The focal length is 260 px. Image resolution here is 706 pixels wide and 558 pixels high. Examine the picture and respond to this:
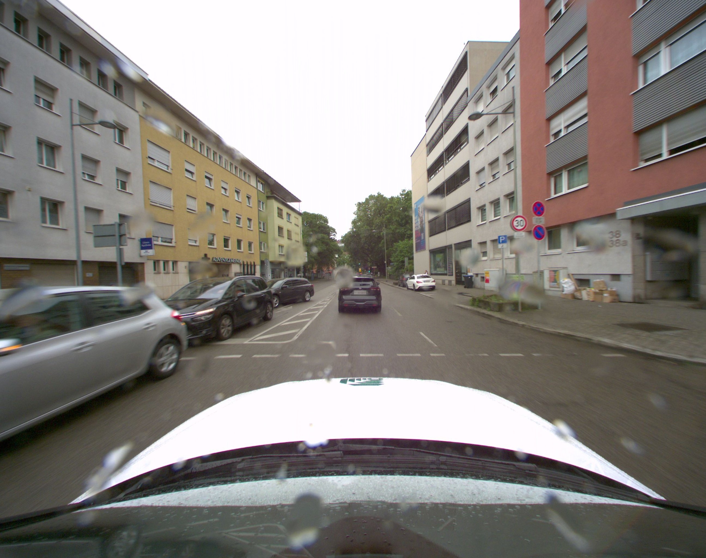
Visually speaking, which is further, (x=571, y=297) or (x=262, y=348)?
(x=571, y=297)

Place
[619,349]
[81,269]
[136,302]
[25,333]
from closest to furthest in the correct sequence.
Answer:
[25,333] → [136,302] → [619,349] → [81,269]

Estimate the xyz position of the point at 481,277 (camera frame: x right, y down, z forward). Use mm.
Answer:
(9718, -16, 20854)

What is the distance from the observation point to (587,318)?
8.47 meters

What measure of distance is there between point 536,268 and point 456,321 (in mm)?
8670

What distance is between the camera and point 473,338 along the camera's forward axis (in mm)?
7075

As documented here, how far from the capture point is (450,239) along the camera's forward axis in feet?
85.8

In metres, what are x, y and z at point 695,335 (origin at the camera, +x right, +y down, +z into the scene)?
(7.75, 1.31, 6.07)

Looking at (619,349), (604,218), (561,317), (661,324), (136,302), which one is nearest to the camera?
(136,302)

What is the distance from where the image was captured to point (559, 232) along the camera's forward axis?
1405 centimetres

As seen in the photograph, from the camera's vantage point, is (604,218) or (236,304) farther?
(604,218)

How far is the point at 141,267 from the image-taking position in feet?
61.1

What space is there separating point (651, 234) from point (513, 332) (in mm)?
7355

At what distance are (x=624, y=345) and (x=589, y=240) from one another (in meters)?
8.82

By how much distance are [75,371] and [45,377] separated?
0.26 meters

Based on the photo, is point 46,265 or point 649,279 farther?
point 46,265

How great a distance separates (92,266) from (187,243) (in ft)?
25.8

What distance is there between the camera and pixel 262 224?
123 ft

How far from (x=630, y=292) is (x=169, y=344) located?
15.0 meters

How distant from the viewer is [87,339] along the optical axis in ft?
10.3

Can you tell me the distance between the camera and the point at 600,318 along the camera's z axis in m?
8.33

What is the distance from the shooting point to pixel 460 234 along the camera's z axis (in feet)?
78.7

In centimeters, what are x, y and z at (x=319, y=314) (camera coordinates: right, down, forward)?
(-165, 155, 1139)
